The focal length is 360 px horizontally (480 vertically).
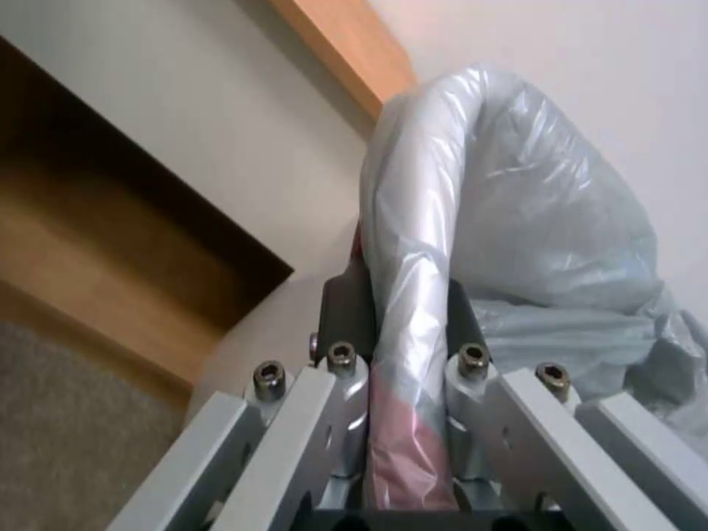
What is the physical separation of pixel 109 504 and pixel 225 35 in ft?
1.326

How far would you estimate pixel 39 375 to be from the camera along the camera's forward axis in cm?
42.1

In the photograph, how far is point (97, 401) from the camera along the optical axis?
1.463 ft

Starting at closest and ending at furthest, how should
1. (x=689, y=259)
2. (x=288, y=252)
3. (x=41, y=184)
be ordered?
1. (x=288, y=252)
2. (x=41, y=184)
3. (x=689, y=259)

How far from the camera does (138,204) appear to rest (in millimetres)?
557

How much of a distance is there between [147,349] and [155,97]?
0.899ft

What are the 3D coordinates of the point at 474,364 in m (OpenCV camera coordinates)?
(0.032, 0.020, 0.096)

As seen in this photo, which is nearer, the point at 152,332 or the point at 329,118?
the point at 329,118

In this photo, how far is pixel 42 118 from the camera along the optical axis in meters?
0.511

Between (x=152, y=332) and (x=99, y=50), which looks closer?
(x=99, y=50)

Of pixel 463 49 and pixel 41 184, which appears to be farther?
pixel 463 49

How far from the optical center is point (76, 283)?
441 millimetres

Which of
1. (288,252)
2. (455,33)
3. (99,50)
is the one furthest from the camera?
(455,33)

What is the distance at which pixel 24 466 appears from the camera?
377 millimetres

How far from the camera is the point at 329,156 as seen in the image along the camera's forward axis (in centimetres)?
31.5

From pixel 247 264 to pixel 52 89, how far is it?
0.334 m

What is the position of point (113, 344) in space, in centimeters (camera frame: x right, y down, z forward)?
(-29.9, 7.3, 44.5)

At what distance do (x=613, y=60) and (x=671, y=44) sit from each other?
0.087 metres

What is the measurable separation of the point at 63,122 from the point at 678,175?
108.2cm

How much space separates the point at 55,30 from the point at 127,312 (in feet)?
0.918

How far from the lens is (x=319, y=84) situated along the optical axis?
28.4 cm

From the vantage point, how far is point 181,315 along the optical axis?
0.520 metres

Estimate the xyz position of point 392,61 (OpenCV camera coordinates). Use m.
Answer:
(0.045, -0.179, 0.423)
